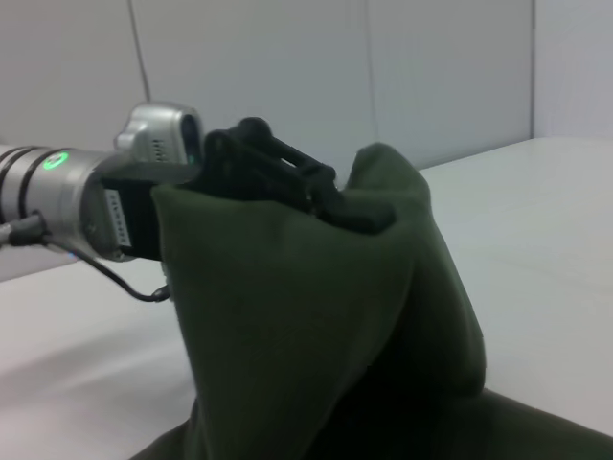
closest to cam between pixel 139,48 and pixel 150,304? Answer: Pixel 150,304.
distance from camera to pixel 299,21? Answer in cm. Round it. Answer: Approximately 89 cm.
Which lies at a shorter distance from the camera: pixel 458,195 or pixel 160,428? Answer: Pixel 160,428.
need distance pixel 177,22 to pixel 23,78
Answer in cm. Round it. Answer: Approximately 21 cm.
